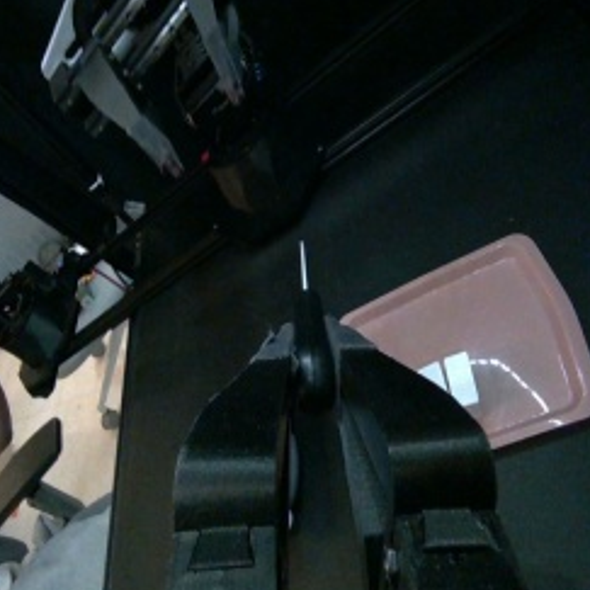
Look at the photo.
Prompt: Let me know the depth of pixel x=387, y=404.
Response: 8.7 cm

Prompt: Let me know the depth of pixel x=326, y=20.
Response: 60.1 cm

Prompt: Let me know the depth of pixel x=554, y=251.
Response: 35.3 cm

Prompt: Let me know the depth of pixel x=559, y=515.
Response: 27.7 cm

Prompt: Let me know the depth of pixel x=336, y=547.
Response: 35.2 cm

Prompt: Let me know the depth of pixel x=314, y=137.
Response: 57.4 cm

